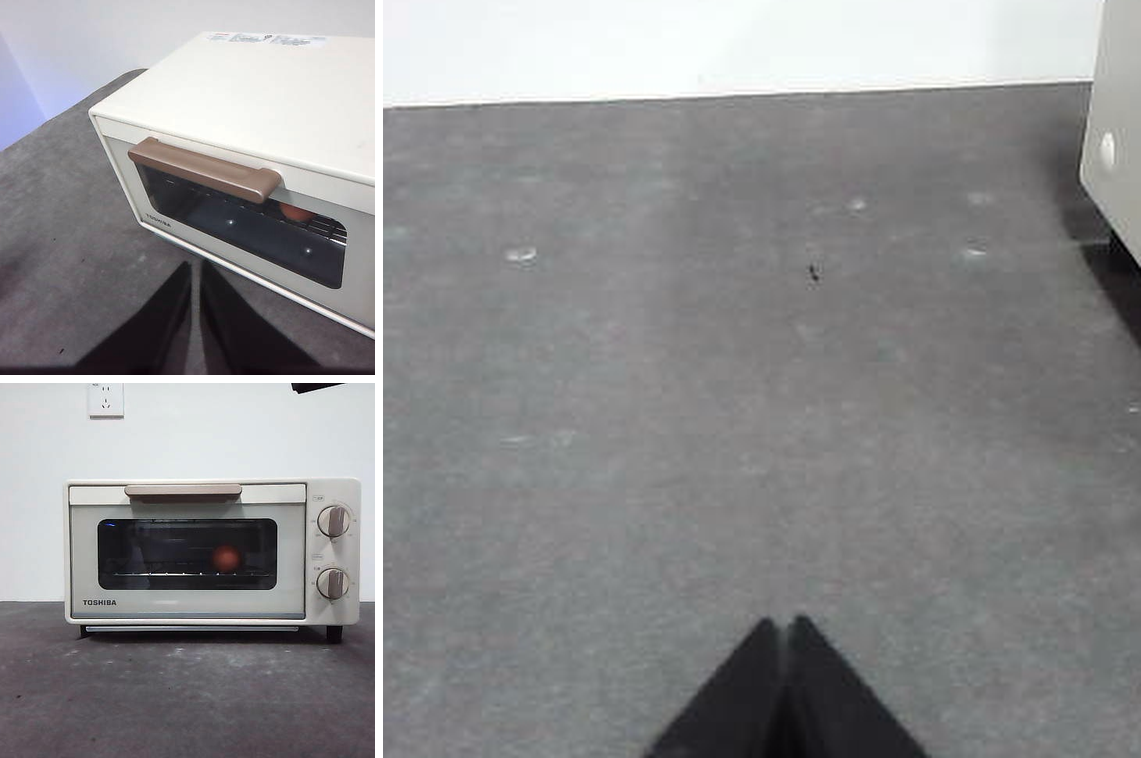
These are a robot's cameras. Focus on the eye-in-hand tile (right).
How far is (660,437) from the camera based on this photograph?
0.369 meters

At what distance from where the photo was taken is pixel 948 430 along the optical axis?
36.5 centimetres

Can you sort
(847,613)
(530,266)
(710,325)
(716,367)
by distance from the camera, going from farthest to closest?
(530,266)
(710,325)
(716,367)
(847,613)

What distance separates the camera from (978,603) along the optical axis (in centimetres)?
29.1

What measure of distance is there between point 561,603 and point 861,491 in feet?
0.338

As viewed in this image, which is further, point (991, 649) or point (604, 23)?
point (604, 23)

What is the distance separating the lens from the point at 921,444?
1.174 ft

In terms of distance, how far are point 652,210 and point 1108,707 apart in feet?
1.212

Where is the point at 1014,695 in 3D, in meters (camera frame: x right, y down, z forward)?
(0.065, 0.082, 0.262)

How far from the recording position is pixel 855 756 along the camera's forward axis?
0.085 metres

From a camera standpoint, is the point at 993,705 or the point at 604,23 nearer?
the point at 993,705

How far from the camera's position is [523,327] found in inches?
17.45

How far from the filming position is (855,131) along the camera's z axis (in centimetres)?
64.3

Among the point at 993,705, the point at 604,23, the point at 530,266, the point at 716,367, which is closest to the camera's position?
the point at 993,705

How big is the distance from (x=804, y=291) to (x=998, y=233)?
112 millimetres

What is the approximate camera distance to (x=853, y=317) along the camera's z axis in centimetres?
43.9

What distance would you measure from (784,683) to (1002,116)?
23.96 inches

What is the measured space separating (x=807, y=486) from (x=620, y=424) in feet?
0.259

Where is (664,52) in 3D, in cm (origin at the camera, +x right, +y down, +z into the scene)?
(-6.5, -22.1, 70.1)

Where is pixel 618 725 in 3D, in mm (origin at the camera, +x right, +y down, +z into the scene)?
(-37, 89, 261)

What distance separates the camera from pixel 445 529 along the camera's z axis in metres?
0.330

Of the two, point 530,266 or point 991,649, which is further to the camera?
point 530,266

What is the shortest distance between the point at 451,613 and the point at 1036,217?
0.353 metres
